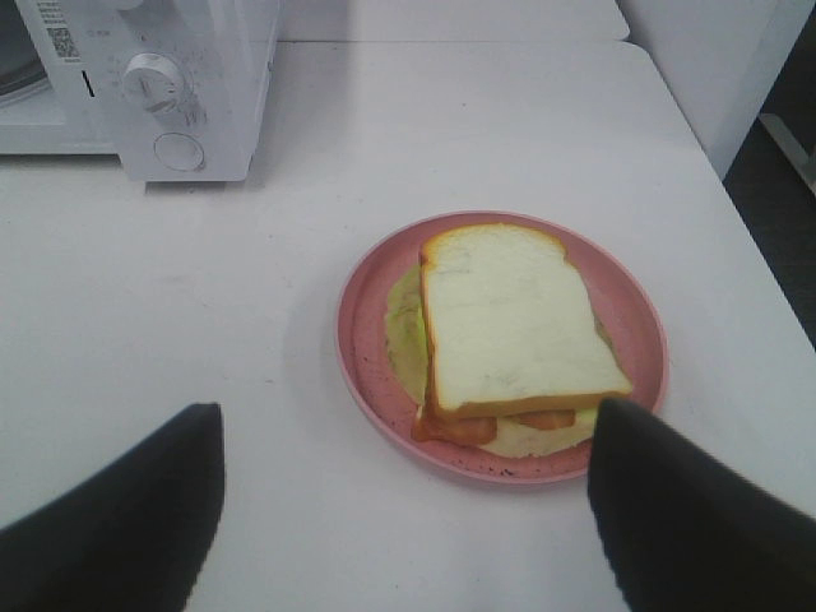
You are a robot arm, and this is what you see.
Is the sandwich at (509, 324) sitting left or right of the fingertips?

right

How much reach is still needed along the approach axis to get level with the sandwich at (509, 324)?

0.243 m

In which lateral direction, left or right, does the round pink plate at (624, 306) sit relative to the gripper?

right

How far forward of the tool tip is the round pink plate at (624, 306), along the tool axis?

0.299 m

